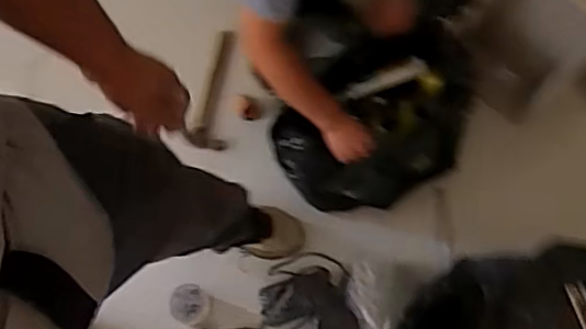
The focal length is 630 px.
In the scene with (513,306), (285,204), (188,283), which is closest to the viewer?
(513,306)

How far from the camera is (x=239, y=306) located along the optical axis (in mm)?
1394

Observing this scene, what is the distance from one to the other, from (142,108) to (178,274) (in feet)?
2.389

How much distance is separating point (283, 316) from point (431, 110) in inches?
23.50

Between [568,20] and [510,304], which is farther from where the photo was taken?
[568,20]

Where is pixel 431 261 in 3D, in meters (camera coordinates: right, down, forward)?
(0.318, 0.223, 1.487)

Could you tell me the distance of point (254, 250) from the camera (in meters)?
1.447

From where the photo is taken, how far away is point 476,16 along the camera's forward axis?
1.560 meters

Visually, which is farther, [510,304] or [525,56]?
[525,56]

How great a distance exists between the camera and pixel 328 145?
4.526 ft

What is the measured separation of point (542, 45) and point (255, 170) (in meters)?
0.760

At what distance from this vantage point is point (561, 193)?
238.6cm

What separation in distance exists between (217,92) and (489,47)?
702mm

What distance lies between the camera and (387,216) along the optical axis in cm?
151.4

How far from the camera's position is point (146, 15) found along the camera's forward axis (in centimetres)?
174.7

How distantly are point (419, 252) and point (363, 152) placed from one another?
0.934ft

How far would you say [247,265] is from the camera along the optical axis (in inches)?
56.82

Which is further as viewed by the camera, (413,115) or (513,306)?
(413,115)

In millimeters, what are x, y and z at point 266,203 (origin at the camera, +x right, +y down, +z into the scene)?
(-66, 93, 1509)

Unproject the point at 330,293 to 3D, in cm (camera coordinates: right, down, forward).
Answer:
(8.2, 28.5, 141.0)

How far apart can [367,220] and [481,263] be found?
1.121 feet

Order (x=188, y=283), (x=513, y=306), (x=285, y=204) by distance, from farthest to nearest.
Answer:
(x=285, y=204) > (x=188, y=283) > (x=513, y=306)

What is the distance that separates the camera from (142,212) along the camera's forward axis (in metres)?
0.778
